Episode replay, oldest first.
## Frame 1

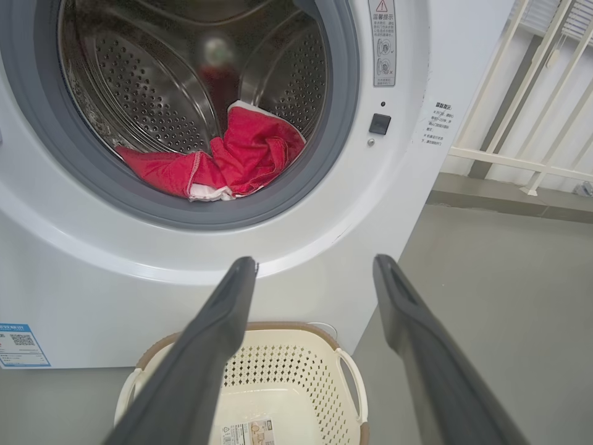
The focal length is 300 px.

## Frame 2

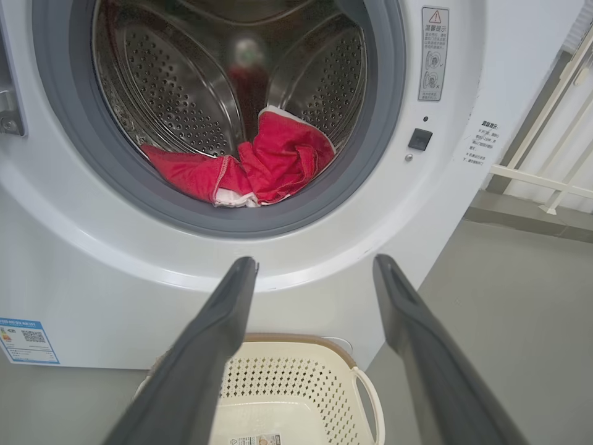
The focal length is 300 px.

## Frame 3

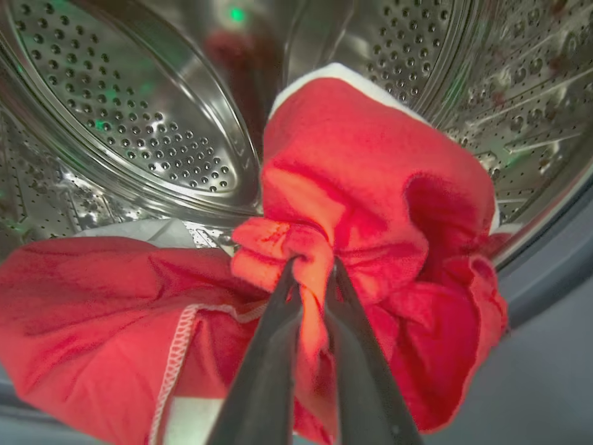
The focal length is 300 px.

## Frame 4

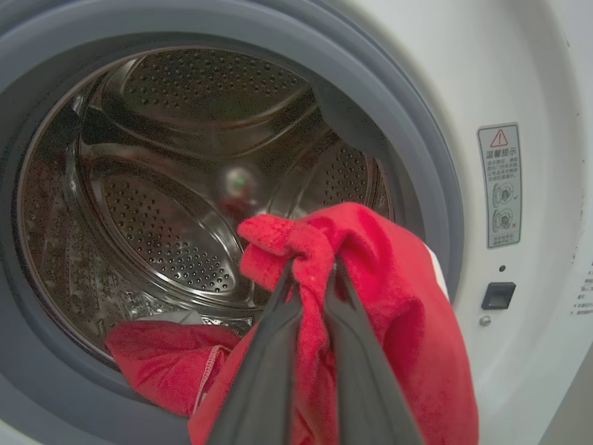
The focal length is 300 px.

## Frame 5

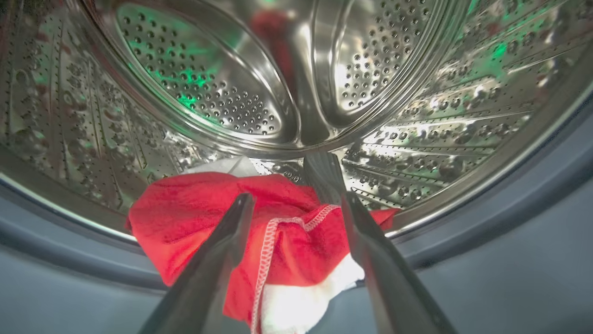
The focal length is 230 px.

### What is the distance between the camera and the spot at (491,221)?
It's roughly 0.138 metres from the lens.

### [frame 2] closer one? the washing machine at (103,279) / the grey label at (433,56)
The grey label, I think.

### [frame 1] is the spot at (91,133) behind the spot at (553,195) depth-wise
No.

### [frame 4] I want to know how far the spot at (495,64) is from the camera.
About 0.142 metres from the camera.

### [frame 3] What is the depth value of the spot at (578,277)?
Approximately 0.110 metres.

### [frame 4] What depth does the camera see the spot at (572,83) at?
The spot at (572,83) sits about 0.138 metres away.

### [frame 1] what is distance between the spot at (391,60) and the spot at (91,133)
My estimate is 0.329 metres.

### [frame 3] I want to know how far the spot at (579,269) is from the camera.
Around 0.109 metres.

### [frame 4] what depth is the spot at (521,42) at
That's 0.133 metres.

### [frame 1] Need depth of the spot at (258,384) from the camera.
0.514 metres from the camera.

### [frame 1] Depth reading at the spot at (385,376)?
0.577 metres from the camera.

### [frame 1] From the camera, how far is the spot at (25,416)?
Approximately 0.400 metres.

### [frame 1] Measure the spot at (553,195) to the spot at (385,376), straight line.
Close to 1.530 metres.

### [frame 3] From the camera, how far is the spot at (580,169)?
Around 0.105 metres.

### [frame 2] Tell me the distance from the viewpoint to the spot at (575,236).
The camera is 1.357 metres from the spot at (575,236).

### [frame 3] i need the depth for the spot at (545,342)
It's roughly 0.114 metres from the lens.

